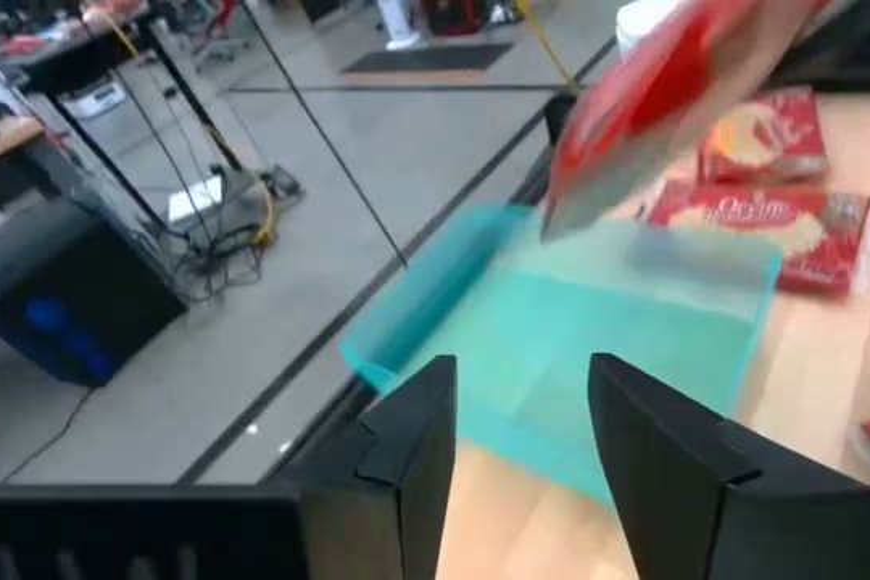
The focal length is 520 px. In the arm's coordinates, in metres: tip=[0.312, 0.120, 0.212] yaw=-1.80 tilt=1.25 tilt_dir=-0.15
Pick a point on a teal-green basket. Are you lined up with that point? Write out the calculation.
Teal-green basket: pixel (651, 295)
Where the gripper would land if lowered vertically: below the image
Offset right in the image ≈ 0.077 m
Offset up in the image ≈ 0.247 m
Image right, in the arm's axes = (cos(yaw), sin(yaw)) = (cos(-1.80), sin(-1.80)) = (-0.227, -0.974)
Image up, in the arm's axes = (-sin(yaw), cos(yaw)) = (0.974, -0.227)
Move = offset right * image right + offset up * image up = 0.077 * (-0.227, -0.974) + 0.247 * (0.974, -0.227) = (0.223, -0.131) m
Goal = tip + move = (0.312, 0.120) + (0.223, -0.131) = (0.535, -0.011) m
Length of the move = sqrt(0.223^2 + (-0.131)^2) = 0.259 m
Lined up (within 0.02 m)? 0.259 >= 0.02, so no
